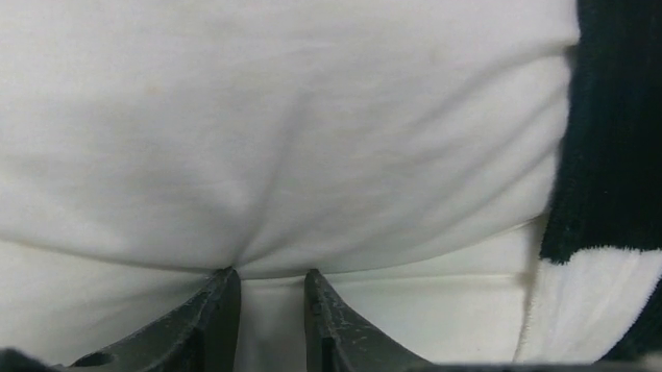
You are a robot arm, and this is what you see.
The axial distance from the jaws to the pillowcase at 640,105 is 0.038 m.
With the gripper as reference, the pillowcase at 640,105 sits to the right.
